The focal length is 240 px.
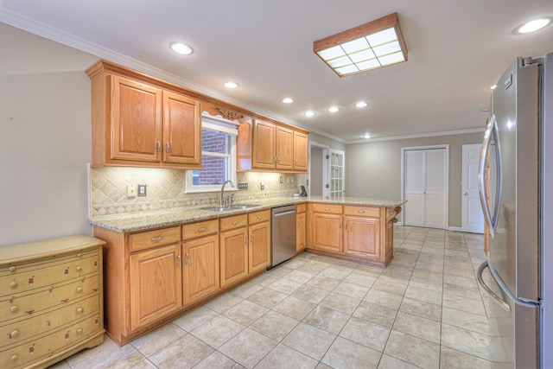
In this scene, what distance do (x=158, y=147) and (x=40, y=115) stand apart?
32.8 inches

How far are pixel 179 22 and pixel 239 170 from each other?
1999mm

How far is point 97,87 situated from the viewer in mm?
2035

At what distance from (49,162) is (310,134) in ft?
14.4

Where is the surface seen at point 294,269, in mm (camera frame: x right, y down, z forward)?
(243, 1160, 3350)

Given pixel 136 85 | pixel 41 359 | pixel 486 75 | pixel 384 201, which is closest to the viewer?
pixel 41 359

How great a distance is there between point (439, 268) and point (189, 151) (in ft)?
11.8

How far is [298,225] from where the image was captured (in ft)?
12.6

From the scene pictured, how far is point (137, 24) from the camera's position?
1818 millimetres

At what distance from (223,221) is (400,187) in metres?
5.43

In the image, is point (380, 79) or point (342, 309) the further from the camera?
point (380, 79)

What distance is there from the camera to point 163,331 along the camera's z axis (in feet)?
6.52

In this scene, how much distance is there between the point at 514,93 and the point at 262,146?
284 centimetres

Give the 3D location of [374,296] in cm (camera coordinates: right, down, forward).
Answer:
(103, 118, 256)

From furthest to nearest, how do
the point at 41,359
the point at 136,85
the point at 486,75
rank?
1. the point at 486,75
2. the point at 136,85
3. the point at 41,359

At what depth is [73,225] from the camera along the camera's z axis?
2.01 meters

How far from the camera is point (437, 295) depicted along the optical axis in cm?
260

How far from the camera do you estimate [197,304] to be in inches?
92.0

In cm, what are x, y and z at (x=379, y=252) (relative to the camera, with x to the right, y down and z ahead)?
(143, 95, 339)

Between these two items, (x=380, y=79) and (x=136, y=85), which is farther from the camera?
(x=380, y=79)

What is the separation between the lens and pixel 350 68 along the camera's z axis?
2424 millimetres

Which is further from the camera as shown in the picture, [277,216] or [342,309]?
[277,216]

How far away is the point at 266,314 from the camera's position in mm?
2217
